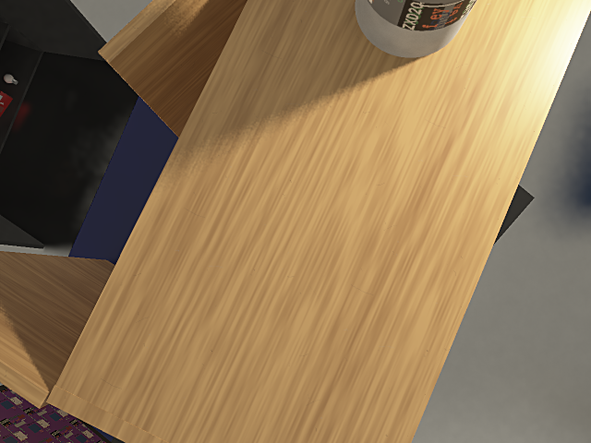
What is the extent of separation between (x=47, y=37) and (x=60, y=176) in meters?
0.45

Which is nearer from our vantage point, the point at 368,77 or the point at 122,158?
the point at 368,77

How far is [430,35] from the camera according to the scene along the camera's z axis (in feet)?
1.09

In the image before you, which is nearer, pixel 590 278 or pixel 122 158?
pixel 122 158

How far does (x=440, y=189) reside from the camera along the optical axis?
13.88 inches

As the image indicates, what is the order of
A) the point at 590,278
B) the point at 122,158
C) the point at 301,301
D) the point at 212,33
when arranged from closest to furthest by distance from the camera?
the point at 301,301 → the point at 212,33 → the point at 122,158 → the point at 590,278

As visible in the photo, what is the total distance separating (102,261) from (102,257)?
47 mm

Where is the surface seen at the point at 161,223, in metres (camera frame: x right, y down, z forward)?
(-0.104, 0.002, 0.356)

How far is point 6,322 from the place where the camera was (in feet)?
1.35

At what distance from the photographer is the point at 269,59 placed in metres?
0.37

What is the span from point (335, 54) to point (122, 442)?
80.0 centimetres

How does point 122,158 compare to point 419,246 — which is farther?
point 122,158

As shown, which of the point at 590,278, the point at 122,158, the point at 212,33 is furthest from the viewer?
the point at 590,278

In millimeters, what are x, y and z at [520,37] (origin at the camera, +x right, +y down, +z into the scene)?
(178, -146, 365)

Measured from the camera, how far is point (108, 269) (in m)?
0.82

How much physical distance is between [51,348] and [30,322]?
46mm

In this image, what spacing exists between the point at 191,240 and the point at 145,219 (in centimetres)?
4.0

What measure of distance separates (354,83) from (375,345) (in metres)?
0.20

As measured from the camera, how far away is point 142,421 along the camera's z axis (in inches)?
13.35

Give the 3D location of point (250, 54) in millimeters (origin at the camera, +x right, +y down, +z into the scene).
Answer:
(-36, -134, 371)

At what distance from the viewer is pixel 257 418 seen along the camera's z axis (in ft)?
1.10

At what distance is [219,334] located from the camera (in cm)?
34.5

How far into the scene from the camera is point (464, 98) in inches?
14.20
